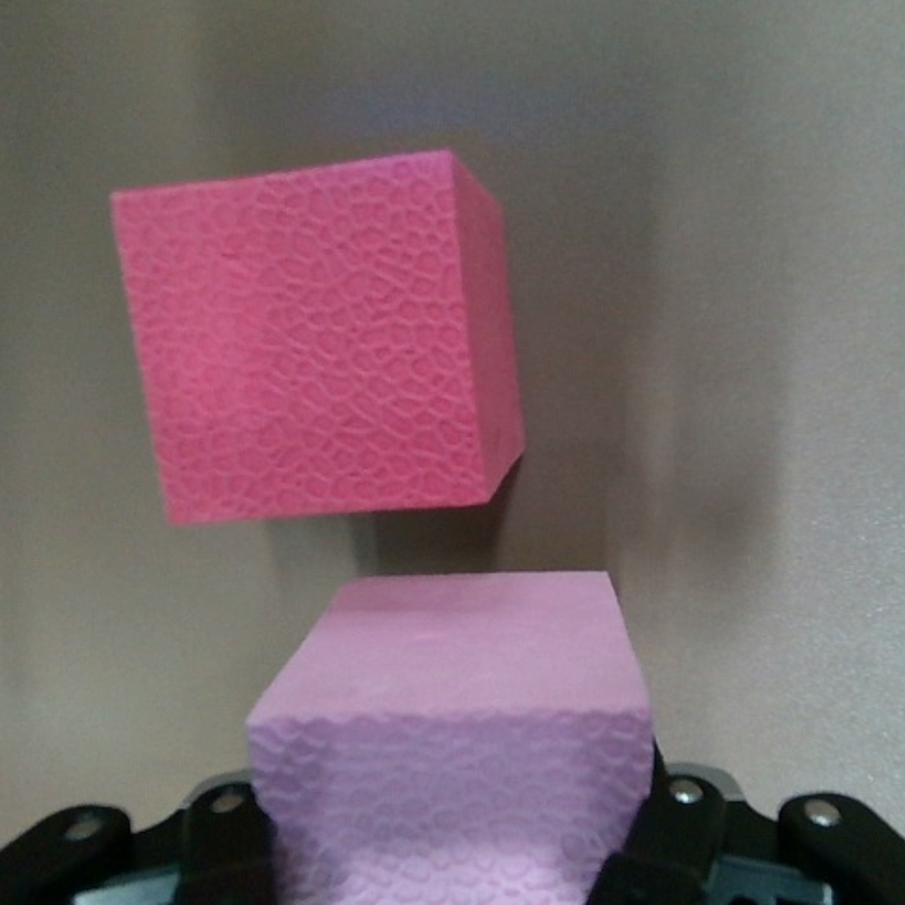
distance gripper fingertips→the light pink block near x=457, y=745? (Unit: cm) Answer in JSON.
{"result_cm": 6.1}
